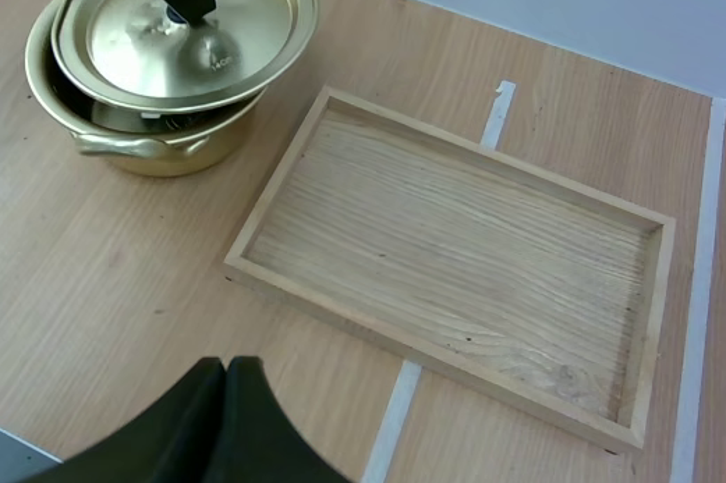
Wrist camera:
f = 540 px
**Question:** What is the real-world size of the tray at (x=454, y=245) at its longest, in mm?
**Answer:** Approximately 260 millimeters.

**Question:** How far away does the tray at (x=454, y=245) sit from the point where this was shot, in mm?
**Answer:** Approximately 364 millimeters.

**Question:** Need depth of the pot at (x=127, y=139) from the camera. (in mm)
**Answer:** Approximately 308 millimeters.

